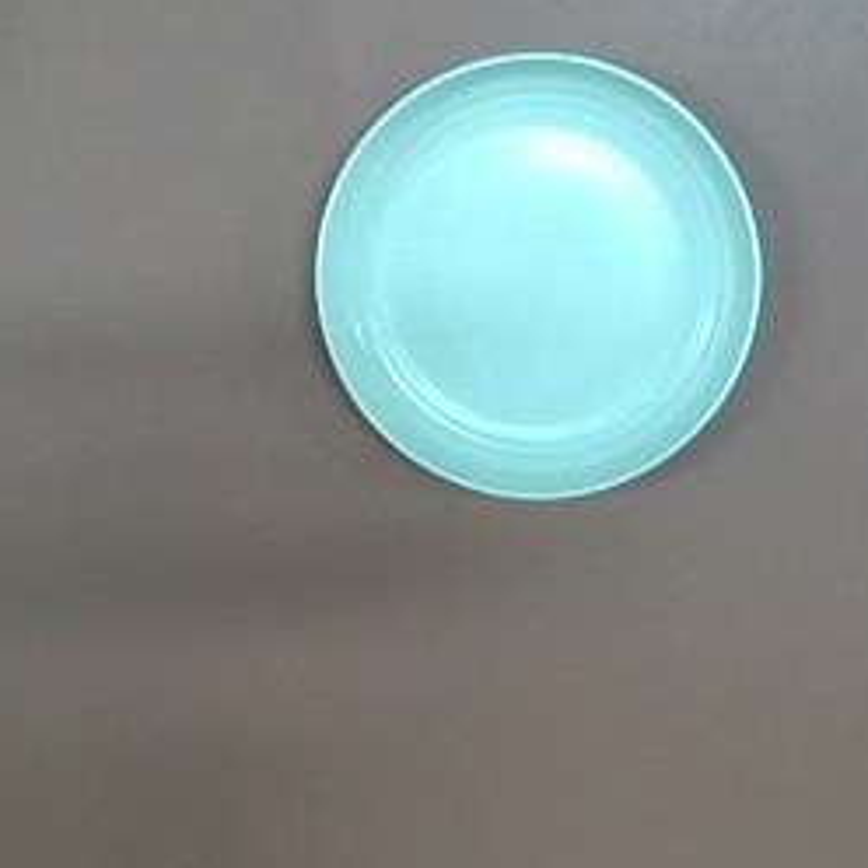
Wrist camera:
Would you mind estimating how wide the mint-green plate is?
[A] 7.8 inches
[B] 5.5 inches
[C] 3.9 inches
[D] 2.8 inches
A

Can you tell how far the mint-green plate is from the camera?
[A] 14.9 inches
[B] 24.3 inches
B

